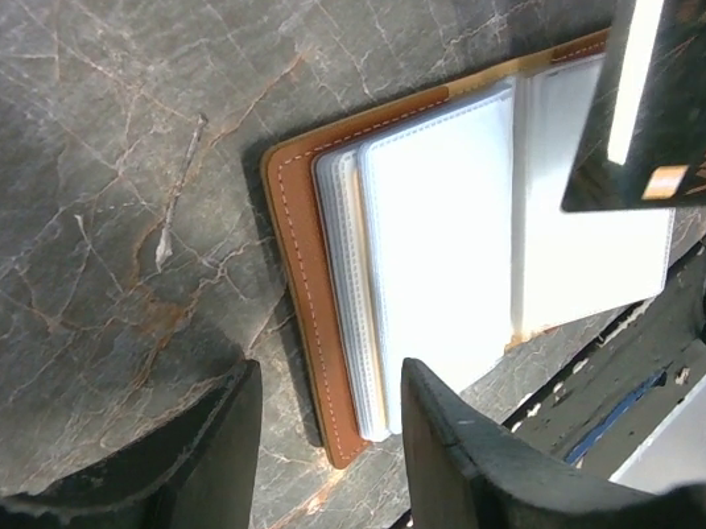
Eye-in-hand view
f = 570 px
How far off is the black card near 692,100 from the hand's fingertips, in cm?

11.2

